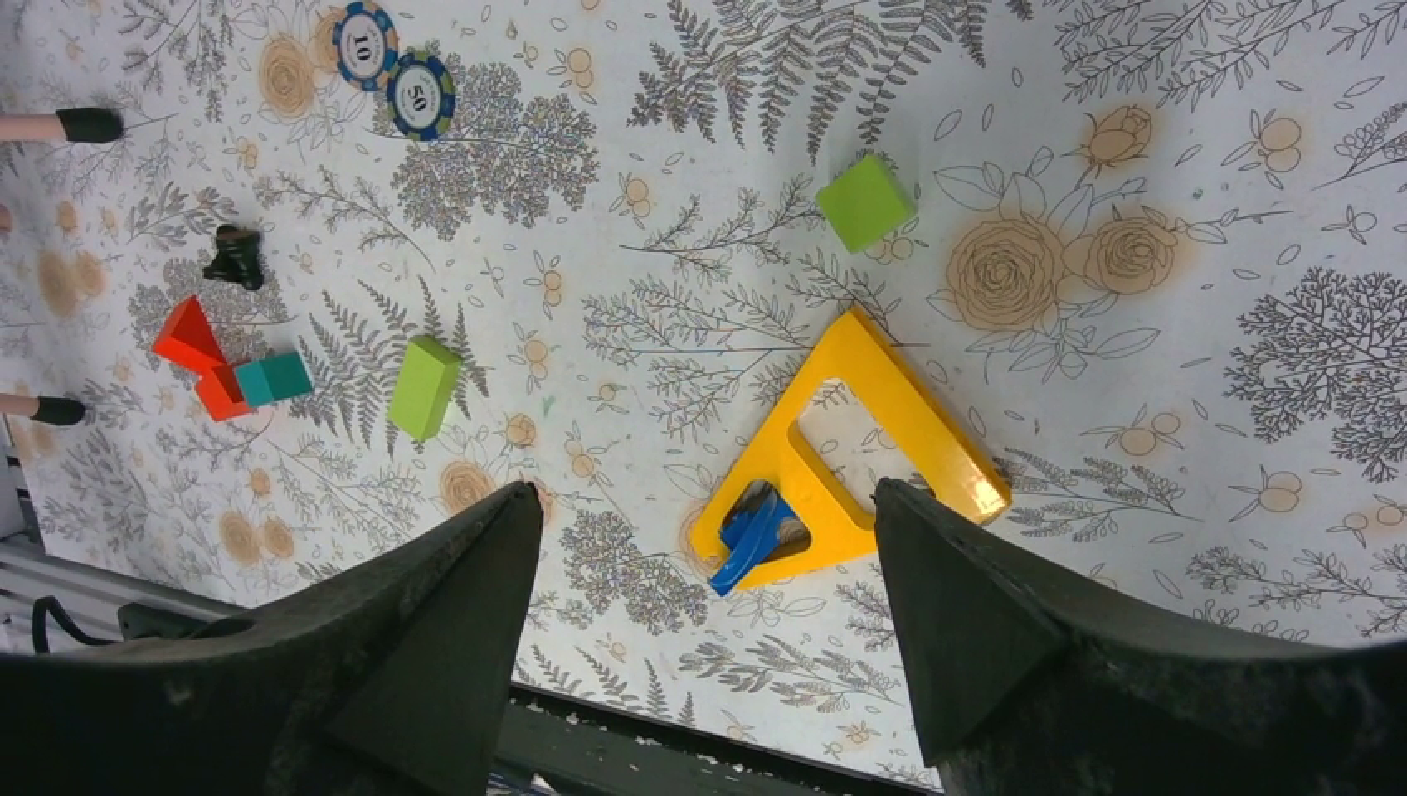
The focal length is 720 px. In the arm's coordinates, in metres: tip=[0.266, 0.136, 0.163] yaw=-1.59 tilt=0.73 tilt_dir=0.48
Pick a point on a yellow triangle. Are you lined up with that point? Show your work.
Yellow triangle: pixel (855, 435)
Spot straight below the gripper: (857, 368)
Gap right in the picture: about -0.003 m
Gap up in the picture: about -0.032 m
Picture right, in the arm's axes = (cos(yaw), sin(yaw)) = (cos(-1.59), sin(-1.59)) = (-0.019, -1.000)
Picture up, in the arm's axes = (-sin(yaw), cos(yaw)) = (1.000, -0.019)
Move = gap right * picture right + gap up * picture up = -0.003 * (-0.019, -1.000) + (-0.032) * (1.000, -0.019) = (-0.032, 0.004) m
Target = tip + move = (0.266, 0.136) + (-0.032, 0.004) = (0.234, 0.140) m
Distance to move = sqrt((-0.032)^2 + 0.004^2) = 0.032 m
Lined up (within 0.02 m)? 0.032 >= 0.02, so no
